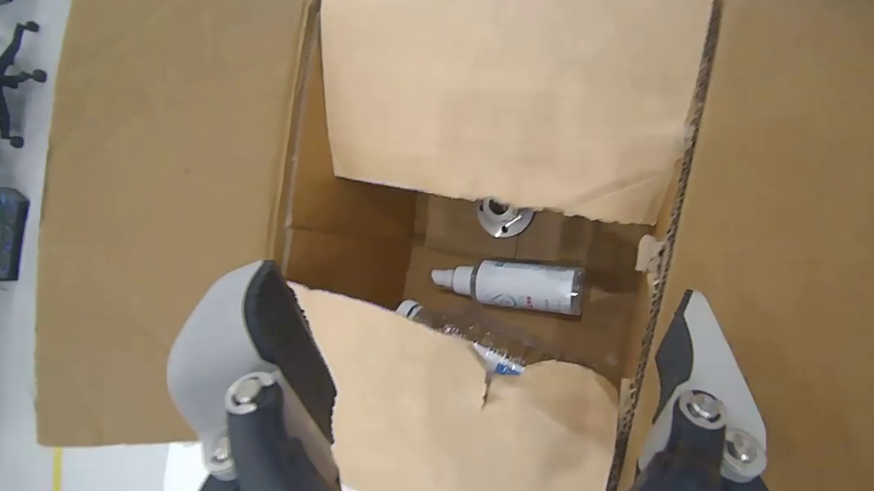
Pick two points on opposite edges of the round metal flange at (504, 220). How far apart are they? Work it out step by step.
True size ≈ 4.9 cm
Opposite edges: (477, 212), (526, 227)
Apparent size = √((526 - 477)² + (227 - 212)²) = 51 px
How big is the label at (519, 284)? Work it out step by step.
True size ≈ 8.6 cm
Opposite edges: (475, 280), (576, 291)
Apparent size = √((576 - 475)² + (291 - 280)²) = 102 px
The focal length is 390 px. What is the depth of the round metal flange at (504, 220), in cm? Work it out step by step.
Distance from the camera = focal length · true size / apparent size = 390 · 4.9 / 51 = 37.5 cm
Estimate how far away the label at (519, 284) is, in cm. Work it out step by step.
Distance from the camera = focal length · true size / apparent size = 390 · 8.6 / 102 = 32.9 cm
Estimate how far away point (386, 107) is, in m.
0.248
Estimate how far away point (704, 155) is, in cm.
17.1
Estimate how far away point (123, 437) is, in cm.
23.9
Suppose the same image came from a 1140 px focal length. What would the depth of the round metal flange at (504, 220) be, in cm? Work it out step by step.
Distance from the camera = focal length · true size / apparent size = 1140 · 4.9 / 51 = 109.5 cm
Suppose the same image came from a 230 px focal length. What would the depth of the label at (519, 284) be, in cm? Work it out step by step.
Distance from the camera = focal length · true size / apparent size = 230 · 8.6 / 102 = 19.4 cm
